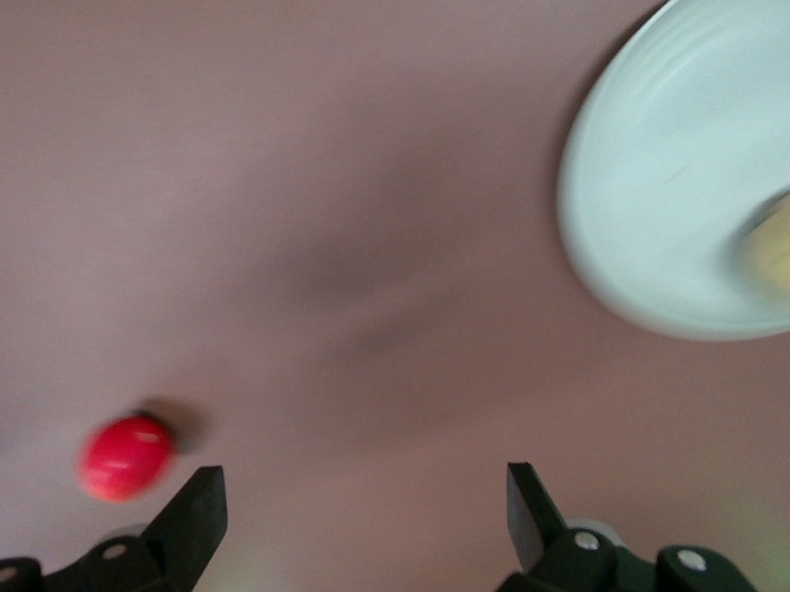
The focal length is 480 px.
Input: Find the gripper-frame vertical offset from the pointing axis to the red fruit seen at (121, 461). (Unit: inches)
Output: You'd move 5 in down.
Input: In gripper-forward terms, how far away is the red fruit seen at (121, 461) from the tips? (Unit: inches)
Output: I'd say 10 in.
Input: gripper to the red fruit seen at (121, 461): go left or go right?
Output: Looks like left.
